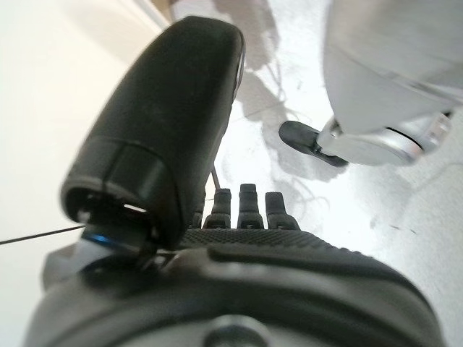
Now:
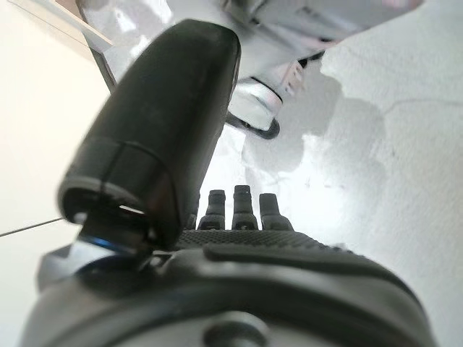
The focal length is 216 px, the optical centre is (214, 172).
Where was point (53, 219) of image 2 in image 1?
hidden
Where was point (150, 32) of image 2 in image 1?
hidden
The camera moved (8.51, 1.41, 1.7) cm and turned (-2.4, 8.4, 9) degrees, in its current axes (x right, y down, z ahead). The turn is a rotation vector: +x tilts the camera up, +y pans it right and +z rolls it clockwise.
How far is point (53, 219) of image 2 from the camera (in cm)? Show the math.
Same point in image 1: hidden, so can't triangulate
Depth by eye ≈ 32.7 cm
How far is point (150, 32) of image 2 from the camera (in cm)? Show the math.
Same point in image 1: hidden, so can't triangulate
Depth by eye ≈ 76.3 cm
